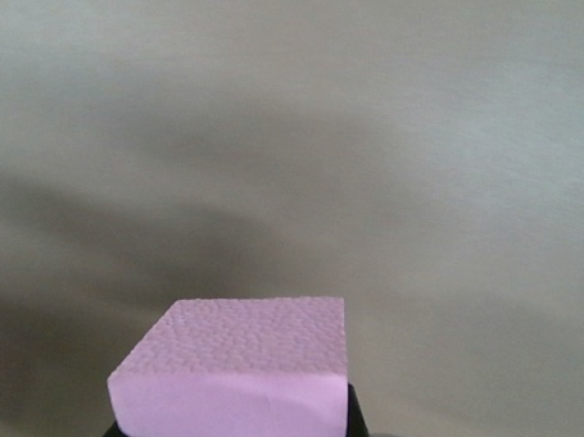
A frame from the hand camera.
- Which lies at a shorter distance from the camera: the pink block seen at column 238, row 377 or the spot at column 390, row 91?
- the pink block seen at column 238, row 377
- i need the depth for the spot at column 539, row 146
Answer in cm. Round it.
- 28 cm
- Which one is farther, camera-wise: the spot at column 329, row 331 or the spot at column 159, row 16?
- the spot at column 159, row 16
- Camera-to-spot at column 253, row 122 range? Answer in cm. Round it.
- 30 cm
- How far does the spot at column 137, row 230 lie from the point of view of this shot? Answer in cm. Round it.
- 32 cm
- Looking at this photo, what's the depth of the spot at column 158, row 160? Answer in cm. Round it.
- 31 cm
